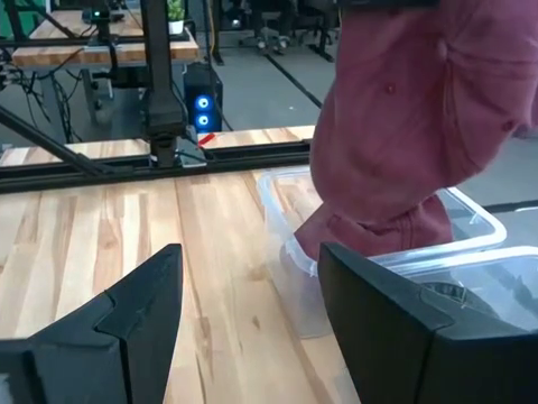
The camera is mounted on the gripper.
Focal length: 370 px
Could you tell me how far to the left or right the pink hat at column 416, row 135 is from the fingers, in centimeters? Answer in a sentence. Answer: Centering the tool tip on the pink hat at column 416, row 135 calls for a sideways translation of 15.0 cm right.
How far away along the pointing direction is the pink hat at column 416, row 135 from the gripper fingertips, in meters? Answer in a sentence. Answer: The remaining forward travel before the fingers are even with the pink hat at column 416, row 135 is 0.208 m.
